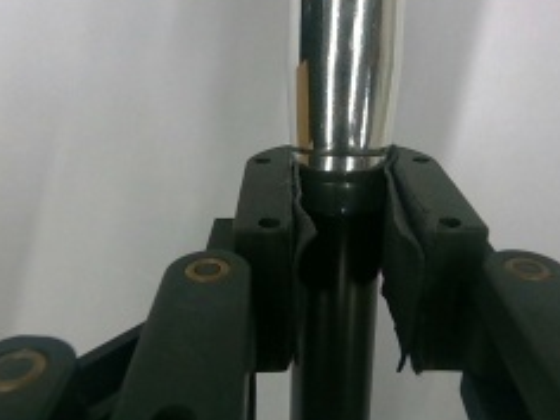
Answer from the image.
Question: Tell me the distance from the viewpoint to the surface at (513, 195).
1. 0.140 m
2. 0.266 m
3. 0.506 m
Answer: 1

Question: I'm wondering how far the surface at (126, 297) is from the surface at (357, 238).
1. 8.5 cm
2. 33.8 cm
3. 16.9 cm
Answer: 1

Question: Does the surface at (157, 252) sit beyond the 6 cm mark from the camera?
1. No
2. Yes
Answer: 2

